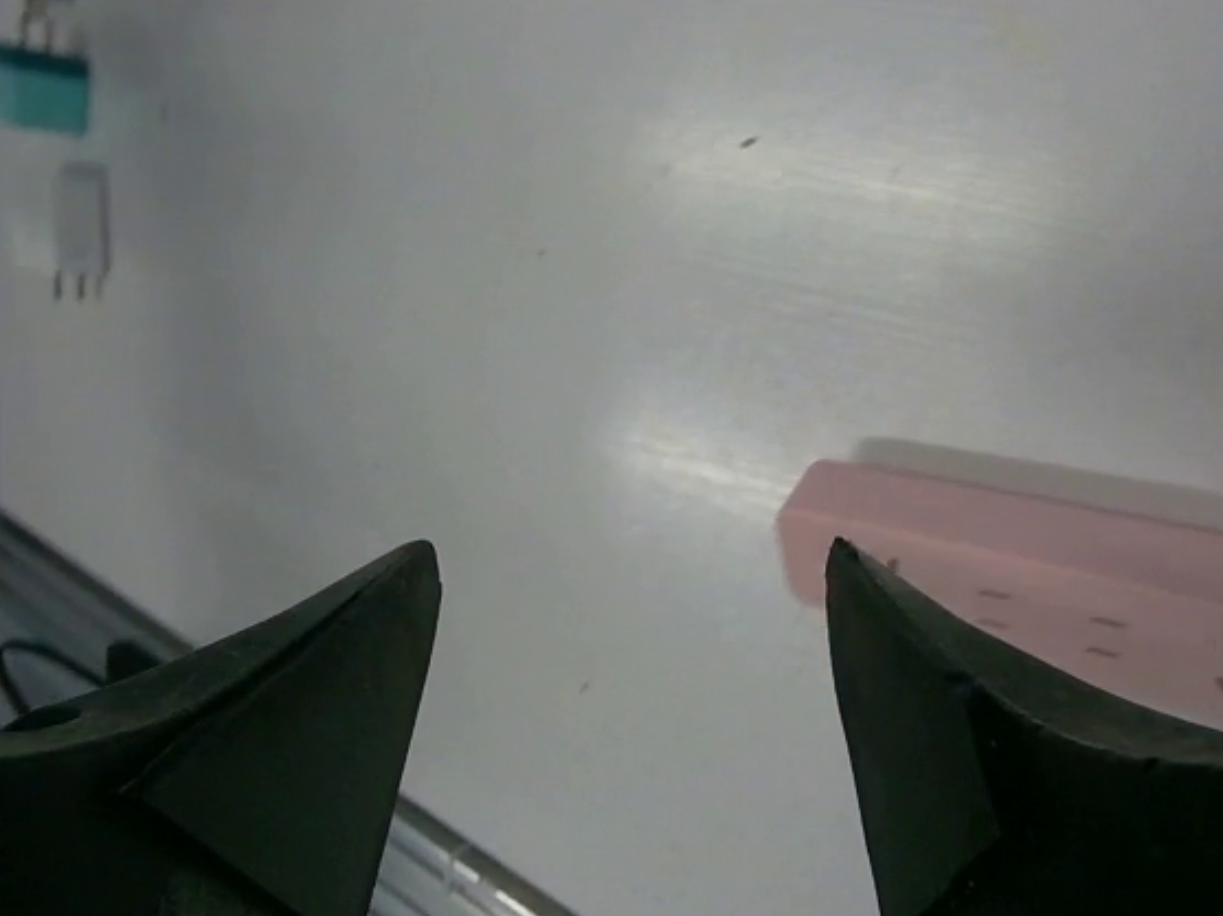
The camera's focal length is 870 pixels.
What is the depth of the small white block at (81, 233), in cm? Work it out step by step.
True size ≈ 8.4 cm
Opposite edges: (81, 163), (81, 297)
Apparent size = 297 − 163 = 134 px
Depth = focal length × true size ÷ apparent size = 870 × 8.4 ÷ 134 = 54.5 cm
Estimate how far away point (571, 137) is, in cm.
32.9
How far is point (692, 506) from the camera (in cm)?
32.3
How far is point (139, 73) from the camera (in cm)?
47.7
